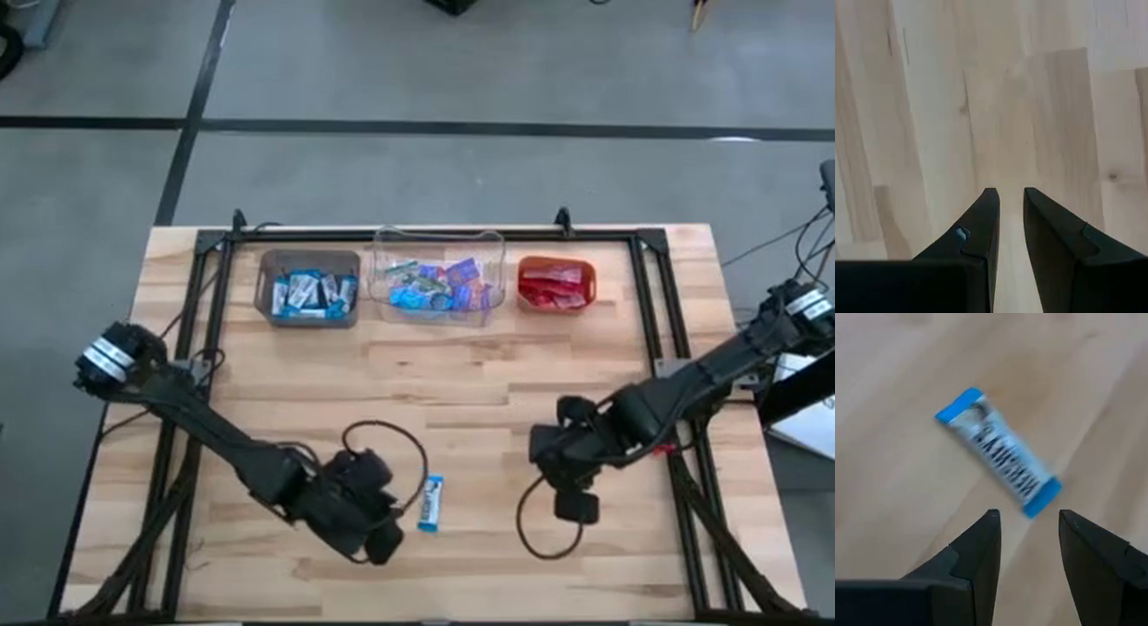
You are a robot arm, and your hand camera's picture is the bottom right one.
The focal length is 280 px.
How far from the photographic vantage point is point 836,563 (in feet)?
0.468

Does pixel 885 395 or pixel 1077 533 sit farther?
pixel 885 395

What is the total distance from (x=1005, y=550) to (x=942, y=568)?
118mm

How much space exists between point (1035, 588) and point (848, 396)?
161 millimetres

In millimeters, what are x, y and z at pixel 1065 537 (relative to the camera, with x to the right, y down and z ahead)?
(25, 23, 95)

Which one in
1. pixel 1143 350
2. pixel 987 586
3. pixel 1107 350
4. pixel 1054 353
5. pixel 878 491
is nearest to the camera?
pixel 987 586

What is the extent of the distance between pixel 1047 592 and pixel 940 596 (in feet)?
0.522

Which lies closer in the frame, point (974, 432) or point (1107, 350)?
point (974, 432)

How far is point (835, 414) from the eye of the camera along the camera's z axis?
6.26 inches

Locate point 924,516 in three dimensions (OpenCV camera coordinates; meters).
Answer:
(-0.038, 0.027, 0.163)

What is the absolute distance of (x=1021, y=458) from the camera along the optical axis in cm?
18.3

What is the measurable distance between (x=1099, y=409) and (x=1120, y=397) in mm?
31

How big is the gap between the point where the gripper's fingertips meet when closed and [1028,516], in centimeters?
7.8

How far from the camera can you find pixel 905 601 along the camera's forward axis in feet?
0.117

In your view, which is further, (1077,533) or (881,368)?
(881,368)

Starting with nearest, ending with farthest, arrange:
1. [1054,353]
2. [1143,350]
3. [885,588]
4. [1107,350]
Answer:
[885,588], [1054,353], [1107,350], [1143,350]

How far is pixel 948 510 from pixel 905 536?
28mm

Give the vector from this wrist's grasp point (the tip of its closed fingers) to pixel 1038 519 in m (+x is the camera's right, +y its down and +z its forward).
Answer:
(0.016, 0.014, 0.080)

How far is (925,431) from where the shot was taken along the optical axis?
0.175 m

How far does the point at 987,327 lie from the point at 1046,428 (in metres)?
0.088

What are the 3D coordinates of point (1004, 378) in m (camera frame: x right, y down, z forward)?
(0.009, -0.066, 0.206)

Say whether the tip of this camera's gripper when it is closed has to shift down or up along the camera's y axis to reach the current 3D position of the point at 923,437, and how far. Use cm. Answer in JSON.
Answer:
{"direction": "up", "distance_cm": 3.9}

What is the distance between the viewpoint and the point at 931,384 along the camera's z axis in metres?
0.184

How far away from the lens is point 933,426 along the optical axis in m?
0.178

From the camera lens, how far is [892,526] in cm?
15.6

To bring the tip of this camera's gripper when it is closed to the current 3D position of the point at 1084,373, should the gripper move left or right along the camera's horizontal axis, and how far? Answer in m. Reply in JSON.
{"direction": "right", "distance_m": 0.065}

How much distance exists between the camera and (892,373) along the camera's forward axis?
176 millimetres
